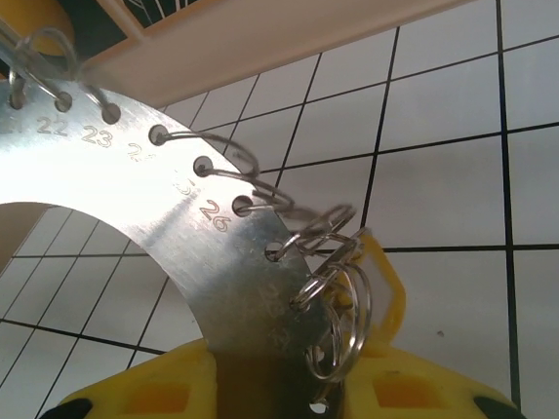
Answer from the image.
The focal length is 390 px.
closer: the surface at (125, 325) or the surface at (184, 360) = the surface at (184, 360)
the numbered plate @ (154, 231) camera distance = 77 mm
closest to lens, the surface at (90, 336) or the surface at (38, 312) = the surface at (90, 336)
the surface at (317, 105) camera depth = 435 mm
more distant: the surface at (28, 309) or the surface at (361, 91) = the surface at (28, 309)
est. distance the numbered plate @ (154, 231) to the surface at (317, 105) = 384 mm
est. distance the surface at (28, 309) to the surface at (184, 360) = 532 mm
